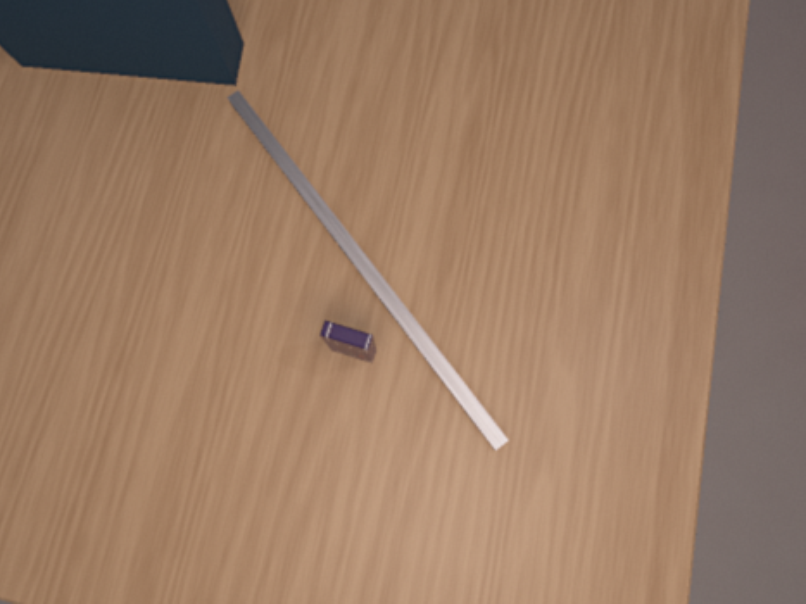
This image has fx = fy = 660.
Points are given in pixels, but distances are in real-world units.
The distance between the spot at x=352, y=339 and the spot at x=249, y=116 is 16 centimetres.
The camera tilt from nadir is 12 deg.
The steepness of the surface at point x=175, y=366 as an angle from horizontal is 0 deg.
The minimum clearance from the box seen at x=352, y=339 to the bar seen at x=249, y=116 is 2 centimetres.
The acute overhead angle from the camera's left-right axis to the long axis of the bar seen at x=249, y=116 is 53 deg.
